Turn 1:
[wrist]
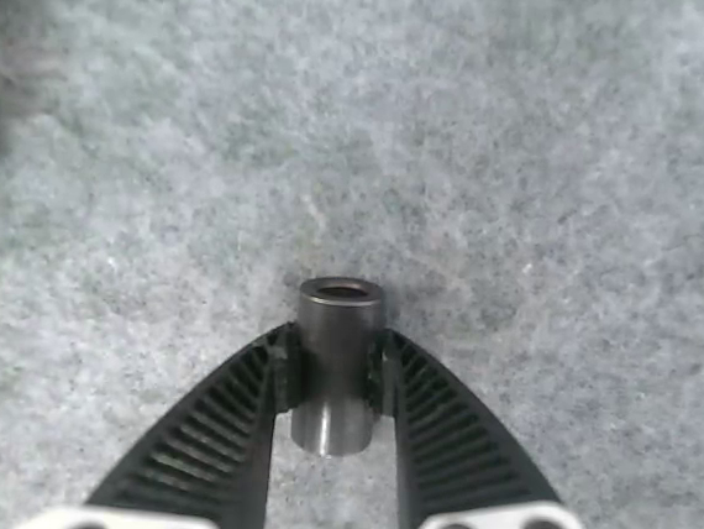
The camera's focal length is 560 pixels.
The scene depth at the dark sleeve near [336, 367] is 11.3cm.
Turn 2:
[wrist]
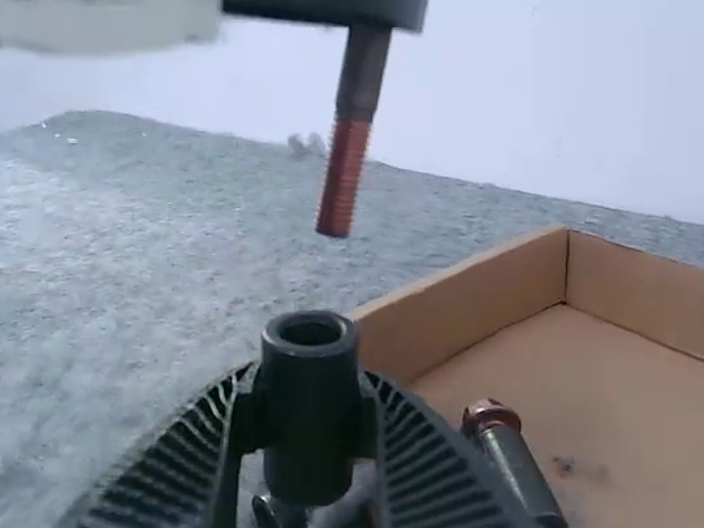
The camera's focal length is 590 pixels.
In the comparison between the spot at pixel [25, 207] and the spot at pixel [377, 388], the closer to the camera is the spot at pixel [377, 388].
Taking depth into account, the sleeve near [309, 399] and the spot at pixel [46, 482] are 13.9cm apart.
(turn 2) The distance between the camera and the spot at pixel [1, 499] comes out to 19.2cm.
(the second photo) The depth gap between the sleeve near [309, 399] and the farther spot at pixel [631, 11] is 29.3cm.
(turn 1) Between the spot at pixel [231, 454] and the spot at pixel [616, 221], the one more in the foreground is the spot at pixel [231, 454].
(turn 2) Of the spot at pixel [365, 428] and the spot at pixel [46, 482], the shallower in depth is the spot at pixel [365, 428].
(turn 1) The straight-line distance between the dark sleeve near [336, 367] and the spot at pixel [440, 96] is 6.0cm.
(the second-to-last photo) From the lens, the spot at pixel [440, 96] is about 11.5cm away.
